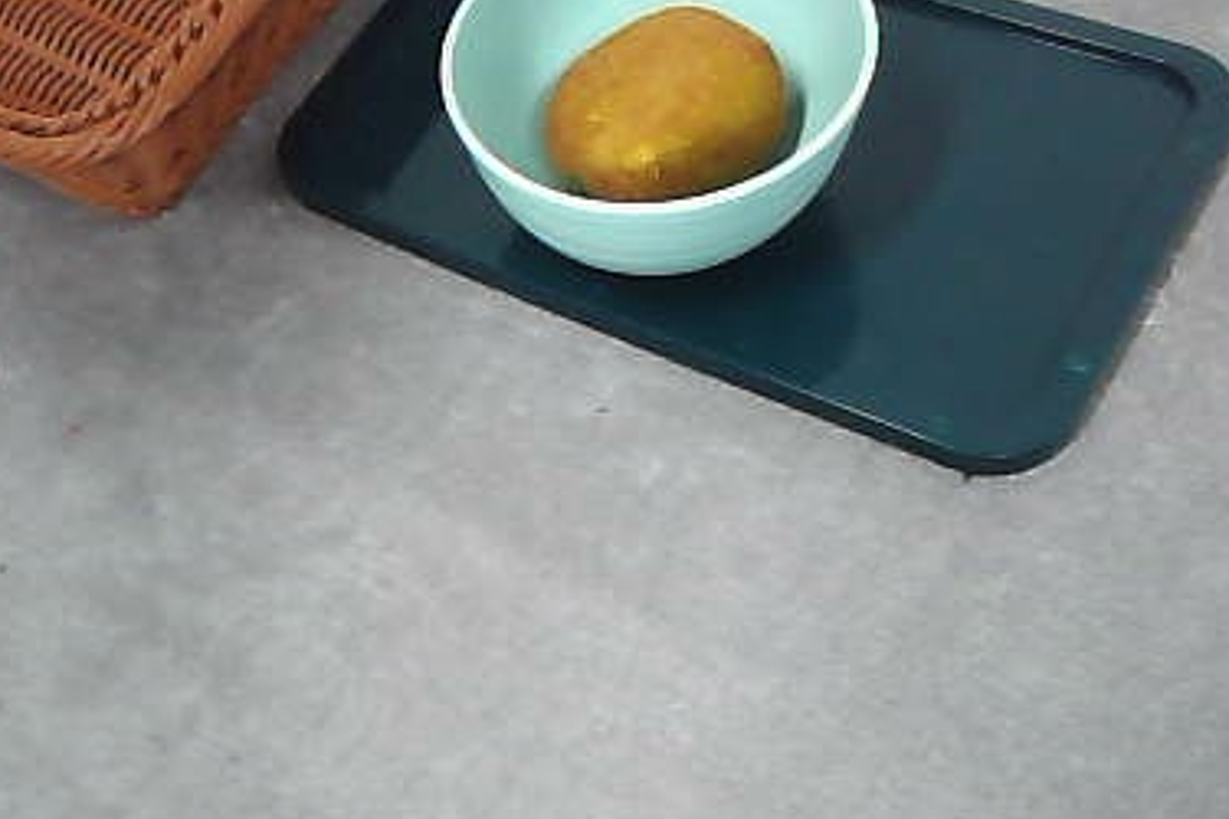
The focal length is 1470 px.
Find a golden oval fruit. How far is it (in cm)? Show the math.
Position in the image: (670, 106)
Opposite edges: (555, 168), (777, 56)
Span in the image = sqrt((777 - 555)^2 + (168 - 56)^2) = 249 px
True span ≈ 7.1 cm
Distance = focal length * true span / span in the image = 1470 * 7.1 / 249 = 41.9 cm
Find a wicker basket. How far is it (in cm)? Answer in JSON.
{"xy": [27, 11], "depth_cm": 52.5}
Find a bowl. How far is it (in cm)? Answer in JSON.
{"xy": [827, 80], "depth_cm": 42.3}
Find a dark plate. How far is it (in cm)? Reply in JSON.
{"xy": [1040, 208], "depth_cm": 43.5}
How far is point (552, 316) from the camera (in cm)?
44.8
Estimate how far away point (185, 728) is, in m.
0.398
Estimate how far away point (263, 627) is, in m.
0.409
